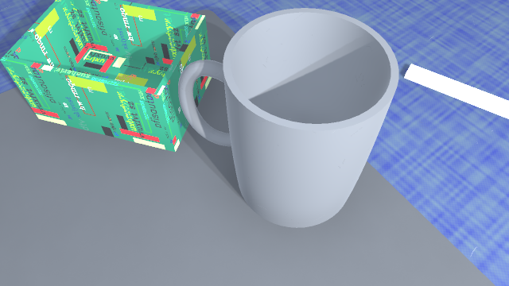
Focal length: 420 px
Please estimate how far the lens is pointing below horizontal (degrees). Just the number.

54

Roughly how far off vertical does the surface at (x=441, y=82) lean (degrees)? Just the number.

89

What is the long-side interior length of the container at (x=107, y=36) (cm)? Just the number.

12

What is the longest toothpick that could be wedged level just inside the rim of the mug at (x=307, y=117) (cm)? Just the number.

9

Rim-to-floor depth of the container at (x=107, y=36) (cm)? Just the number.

6

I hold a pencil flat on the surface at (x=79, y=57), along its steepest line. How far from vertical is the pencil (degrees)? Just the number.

1

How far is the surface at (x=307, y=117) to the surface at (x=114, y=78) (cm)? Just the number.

18

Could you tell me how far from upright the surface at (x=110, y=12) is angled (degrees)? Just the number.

0

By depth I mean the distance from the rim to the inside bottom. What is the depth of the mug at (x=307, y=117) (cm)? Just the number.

11

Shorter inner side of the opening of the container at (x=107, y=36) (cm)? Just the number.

8

